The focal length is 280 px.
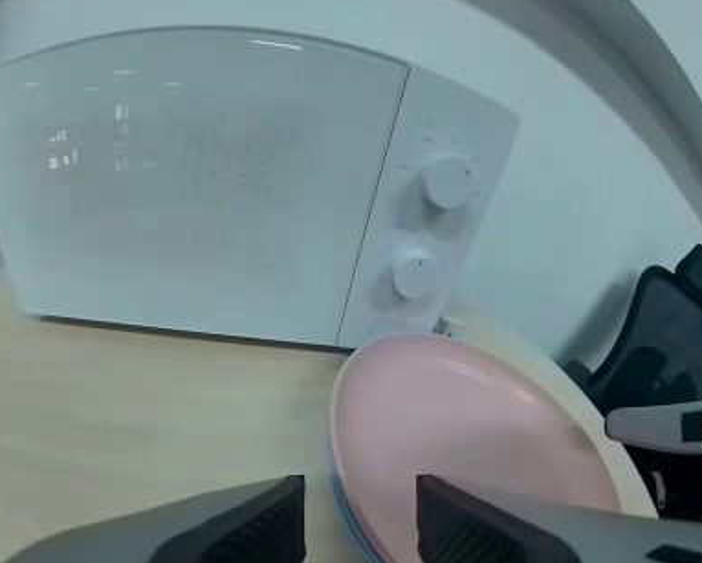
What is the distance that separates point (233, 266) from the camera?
217 mm

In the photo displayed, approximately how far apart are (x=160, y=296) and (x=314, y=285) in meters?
0.136

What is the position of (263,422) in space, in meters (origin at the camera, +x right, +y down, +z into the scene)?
(-0.070, 0.106, 0.189)

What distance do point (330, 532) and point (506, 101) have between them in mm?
782

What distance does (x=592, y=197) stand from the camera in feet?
2.100

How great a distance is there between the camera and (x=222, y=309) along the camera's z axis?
0.232 metres

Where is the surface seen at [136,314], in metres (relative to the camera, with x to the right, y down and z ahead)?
(-0.198, 0.022, 0.221)

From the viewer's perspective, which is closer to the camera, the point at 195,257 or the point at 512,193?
the point at 195,257

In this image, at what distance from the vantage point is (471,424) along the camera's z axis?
198mm

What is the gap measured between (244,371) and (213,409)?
4.9cm

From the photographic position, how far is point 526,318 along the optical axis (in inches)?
31.59

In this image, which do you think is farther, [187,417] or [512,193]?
[512,193]

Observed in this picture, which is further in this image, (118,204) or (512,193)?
(512,193)

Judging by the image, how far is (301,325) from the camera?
0.249 metres

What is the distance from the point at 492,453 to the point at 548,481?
5.7 centimetres

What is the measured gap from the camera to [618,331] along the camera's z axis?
0.888 metres

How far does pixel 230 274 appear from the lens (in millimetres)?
219
